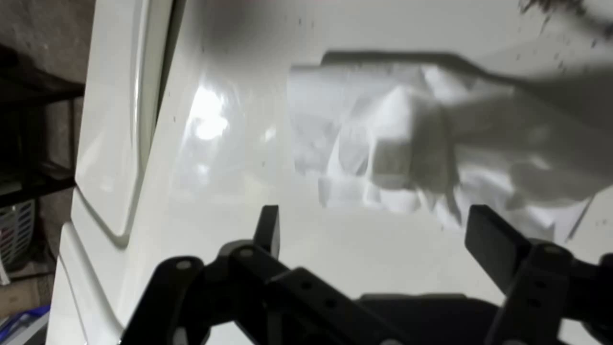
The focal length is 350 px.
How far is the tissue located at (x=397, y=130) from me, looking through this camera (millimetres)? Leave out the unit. 196
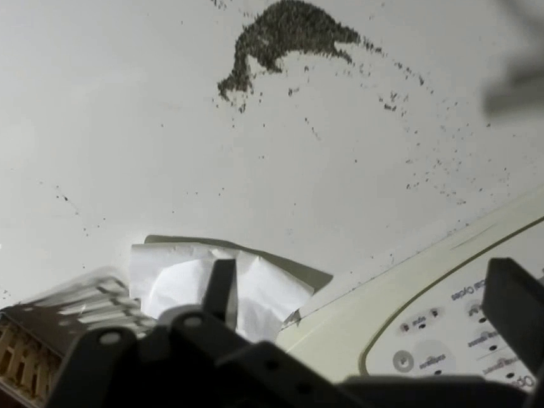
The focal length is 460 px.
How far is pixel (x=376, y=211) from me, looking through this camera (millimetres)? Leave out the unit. 397
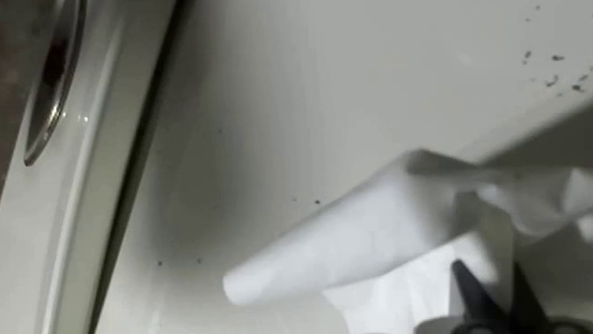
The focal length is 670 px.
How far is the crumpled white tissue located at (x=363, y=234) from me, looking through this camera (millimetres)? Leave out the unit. 154
